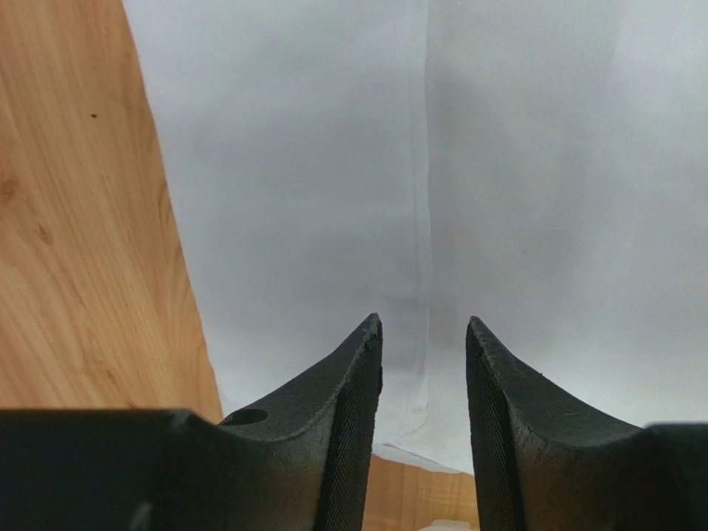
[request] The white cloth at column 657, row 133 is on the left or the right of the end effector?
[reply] Relative to the gripper, the white cloth at column 657, row 133 is on the right.
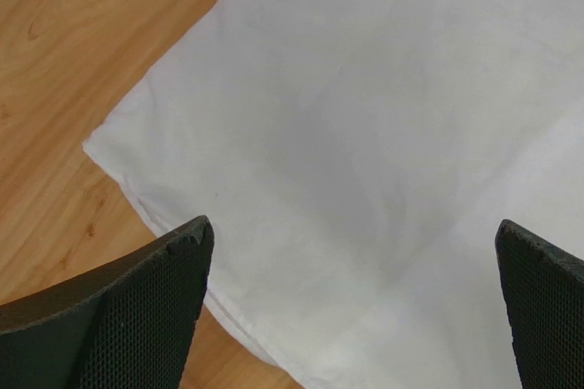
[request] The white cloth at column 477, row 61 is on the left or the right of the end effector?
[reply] Relative to the gripper, the white cloth at column 477, row 61 is on the right.
